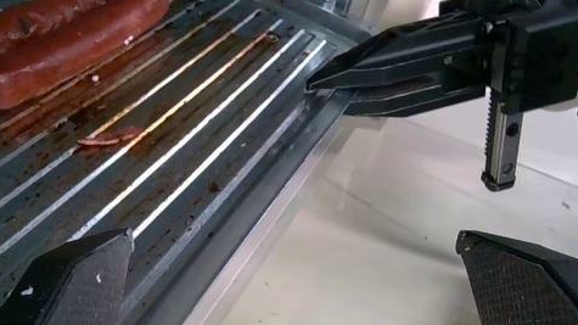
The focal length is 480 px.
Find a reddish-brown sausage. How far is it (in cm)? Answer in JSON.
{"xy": [26, 72], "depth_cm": 19.2}
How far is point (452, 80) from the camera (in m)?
0.187
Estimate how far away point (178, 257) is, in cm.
15.9
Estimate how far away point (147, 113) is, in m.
0.200
